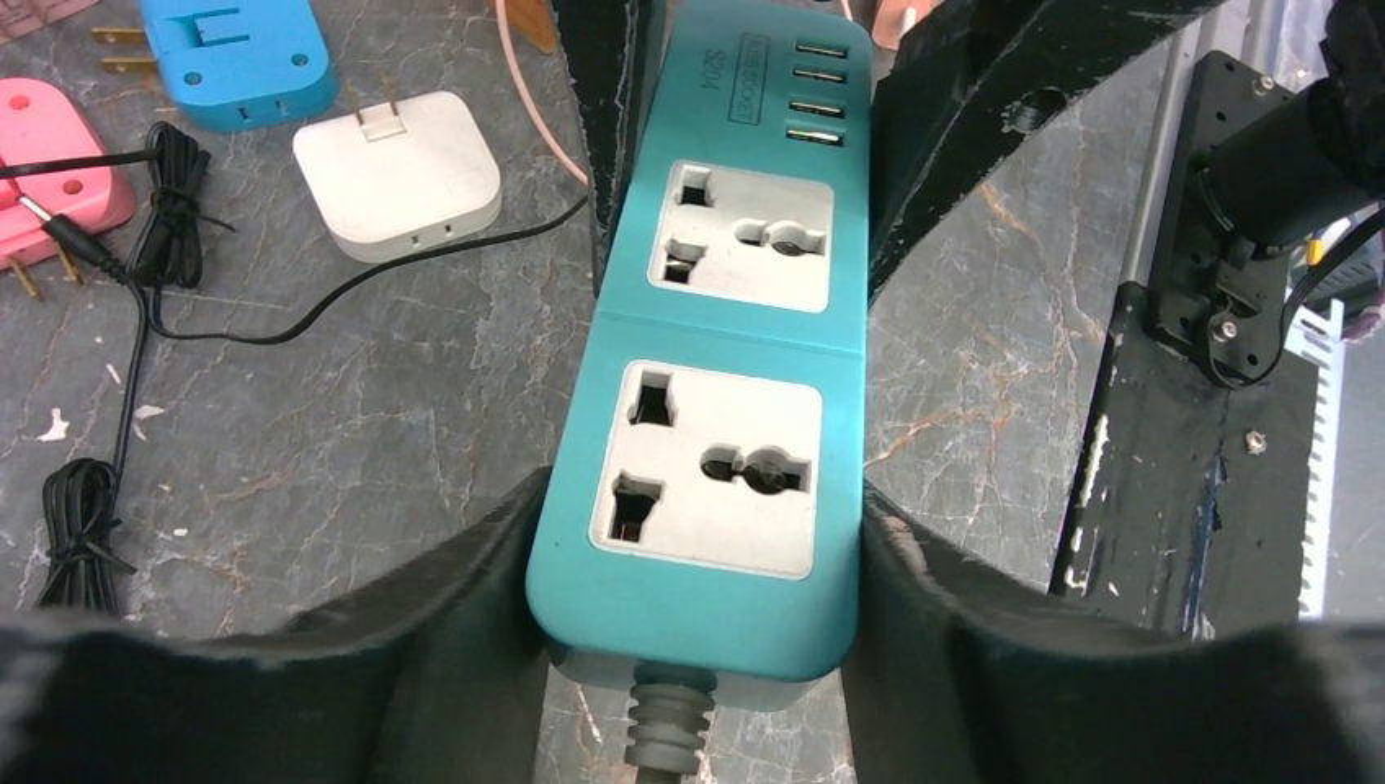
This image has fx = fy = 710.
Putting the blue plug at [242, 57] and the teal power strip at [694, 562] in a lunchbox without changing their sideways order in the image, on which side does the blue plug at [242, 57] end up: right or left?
left
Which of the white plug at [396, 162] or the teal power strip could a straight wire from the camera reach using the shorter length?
the teal power strip
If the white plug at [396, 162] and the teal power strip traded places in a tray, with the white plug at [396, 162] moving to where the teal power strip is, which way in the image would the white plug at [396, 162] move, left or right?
right
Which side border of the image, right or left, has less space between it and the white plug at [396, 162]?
left
